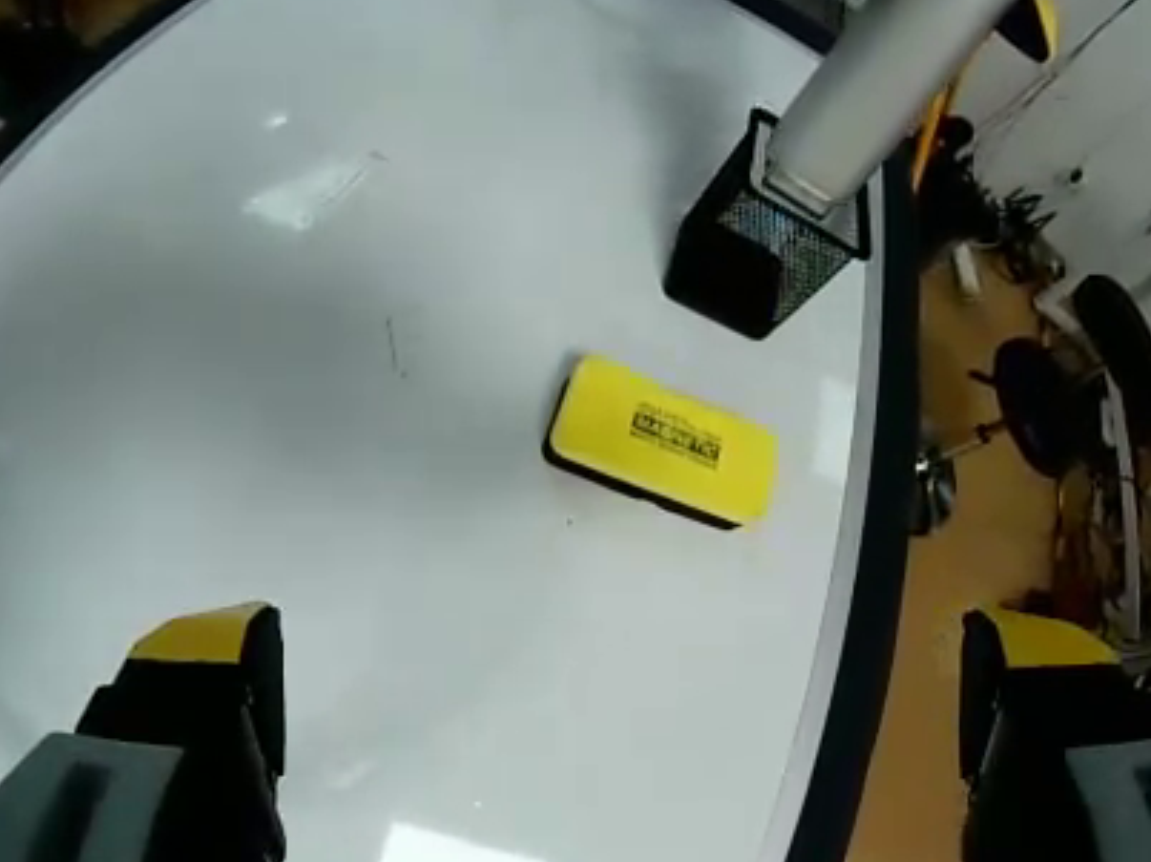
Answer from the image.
Range to the yellow eraser?
A. 14.1 cm B. 27.2 cm
B
Estimate the actual length of the yellow eraser.
A. 6.5 cm B. 10.8 cm
B
